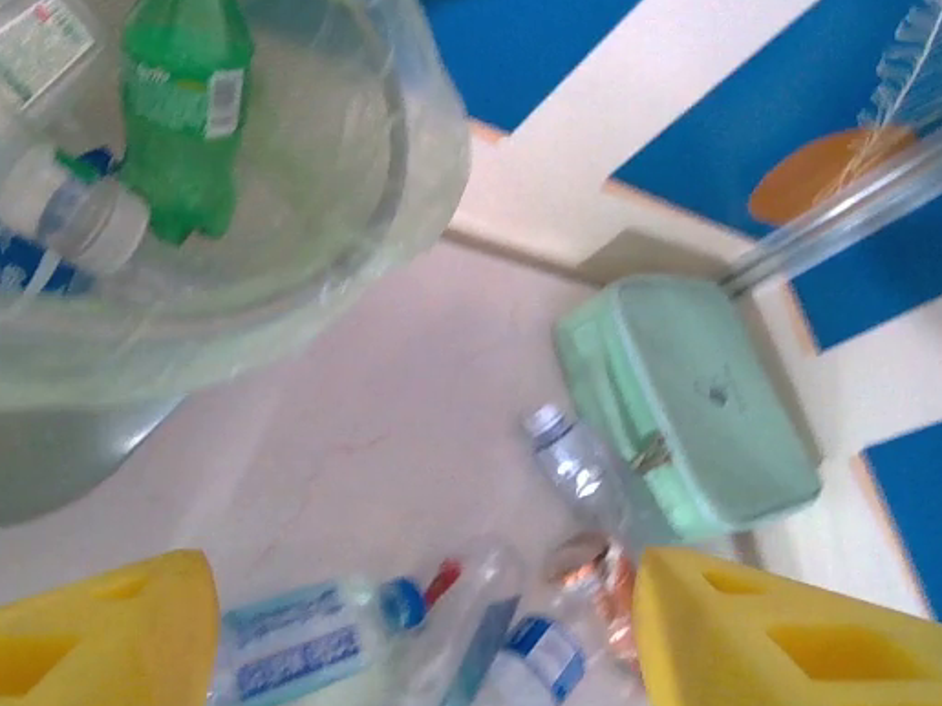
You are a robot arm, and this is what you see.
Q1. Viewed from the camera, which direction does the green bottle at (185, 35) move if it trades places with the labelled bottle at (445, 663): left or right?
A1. Right

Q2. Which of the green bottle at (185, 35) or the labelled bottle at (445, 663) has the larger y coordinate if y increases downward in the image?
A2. The labelled bottle

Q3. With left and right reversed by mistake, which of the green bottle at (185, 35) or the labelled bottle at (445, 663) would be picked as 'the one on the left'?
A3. The labelled bottle

